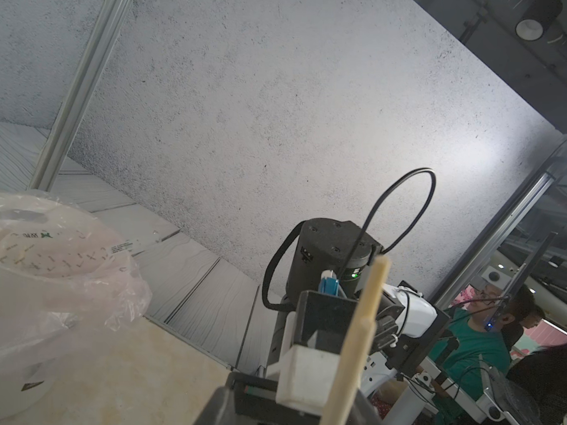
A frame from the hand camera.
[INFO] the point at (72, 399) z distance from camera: 43.0cm
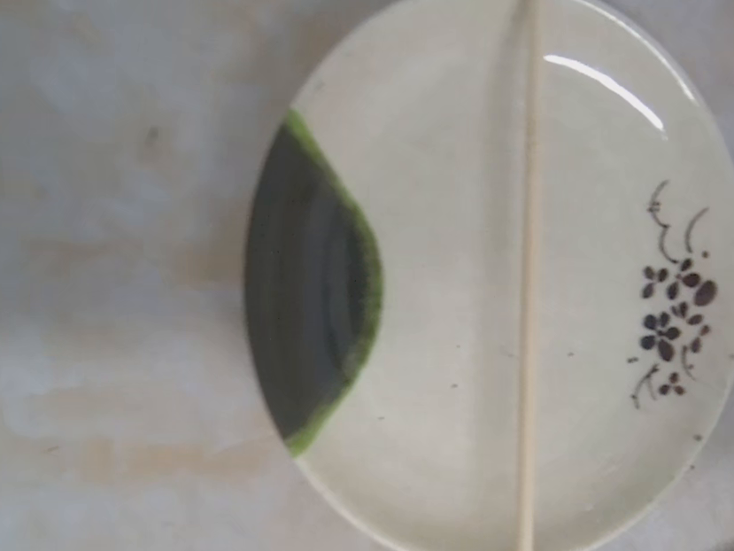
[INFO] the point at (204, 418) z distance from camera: 16.3cm
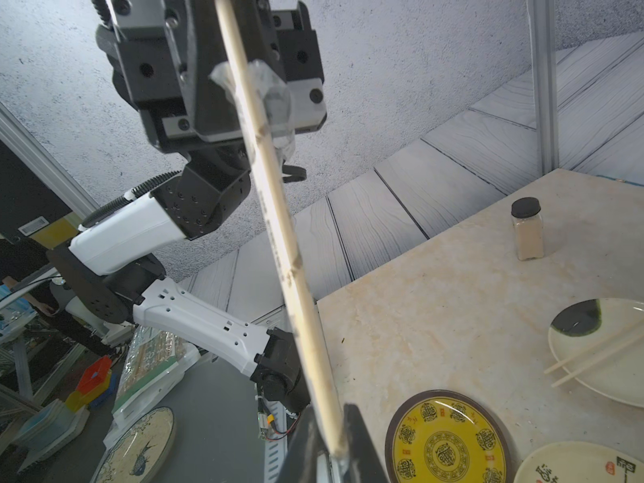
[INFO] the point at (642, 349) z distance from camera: 31.4cm
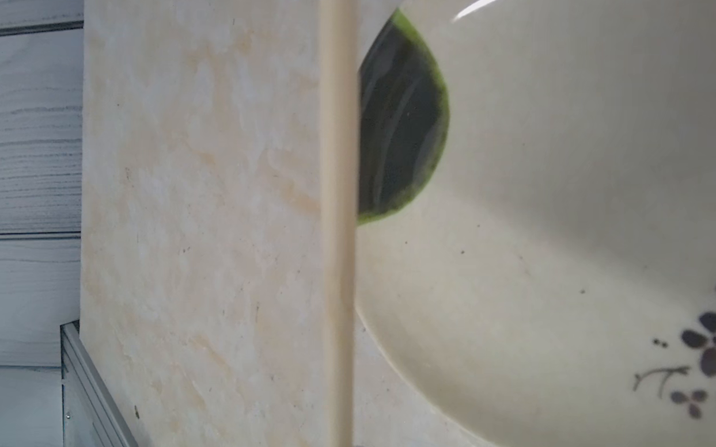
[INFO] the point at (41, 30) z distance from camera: 35.4cm
